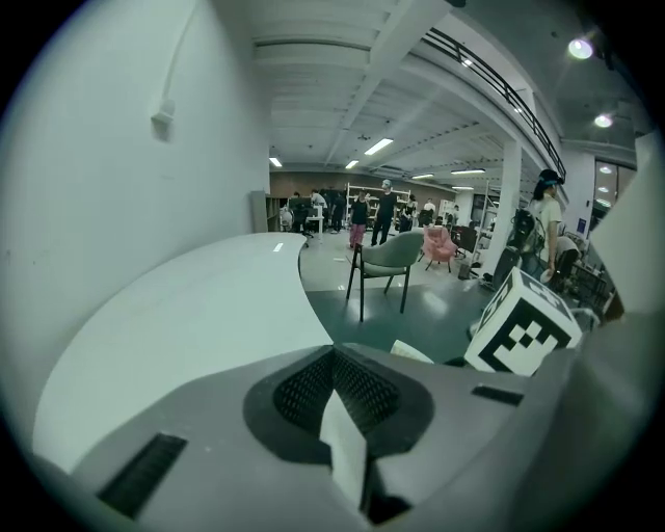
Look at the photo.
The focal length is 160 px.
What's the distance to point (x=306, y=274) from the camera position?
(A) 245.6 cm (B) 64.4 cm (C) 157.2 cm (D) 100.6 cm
A
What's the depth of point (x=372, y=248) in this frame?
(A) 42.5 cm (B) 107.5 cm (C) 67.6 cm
B
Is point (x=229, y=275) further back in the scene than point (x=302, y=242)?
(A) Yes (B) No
B
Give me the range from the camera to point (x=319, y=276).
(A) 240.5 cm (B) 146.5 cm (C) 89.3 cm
A
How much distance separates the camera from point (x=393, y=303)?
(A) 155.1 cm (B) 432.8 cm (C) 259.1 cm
A
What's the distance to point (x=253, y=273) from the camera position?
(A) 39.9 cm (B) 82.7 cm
A
